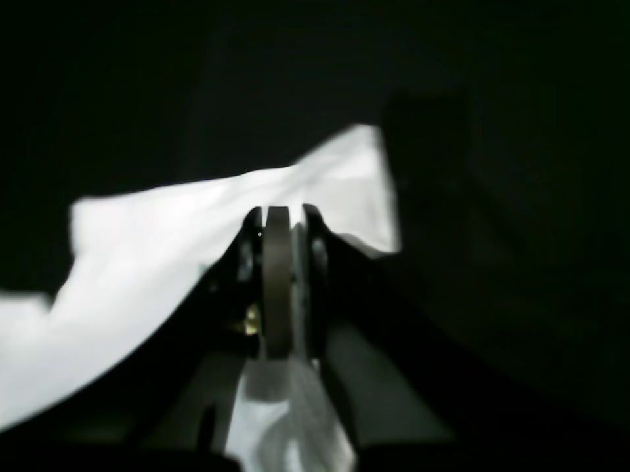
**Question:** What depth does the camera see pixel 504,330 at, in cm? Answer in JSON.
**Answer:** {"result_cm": 16.7}

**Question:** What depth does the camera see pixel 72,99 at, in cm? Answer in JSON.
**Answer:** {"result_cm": 19.4}

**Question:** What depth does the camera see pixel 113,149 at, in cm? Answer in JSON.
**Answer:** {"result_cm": 18.9}

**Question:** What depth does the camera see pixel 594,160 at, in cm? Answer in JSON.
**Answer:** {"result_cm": 17.8}

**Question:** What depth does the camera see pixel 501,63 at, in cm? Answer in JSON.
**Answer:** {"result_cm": 18.0}

